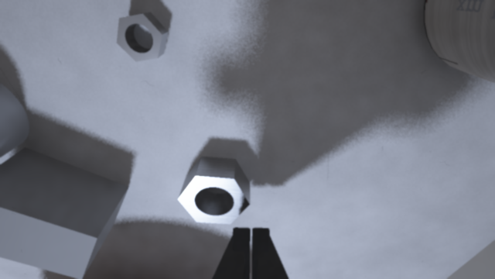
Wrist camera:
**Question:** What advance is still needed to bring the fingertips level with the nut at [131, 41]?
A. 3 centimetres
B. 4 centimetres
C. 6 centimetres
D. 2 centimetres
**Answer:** D. 2 centimetres

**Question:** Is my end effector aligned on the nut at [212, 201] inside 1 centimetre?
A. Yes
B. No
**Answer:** B. No

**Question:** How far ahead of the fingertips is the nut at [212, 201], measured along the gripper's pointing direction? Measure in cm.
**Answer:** 2 centimetres

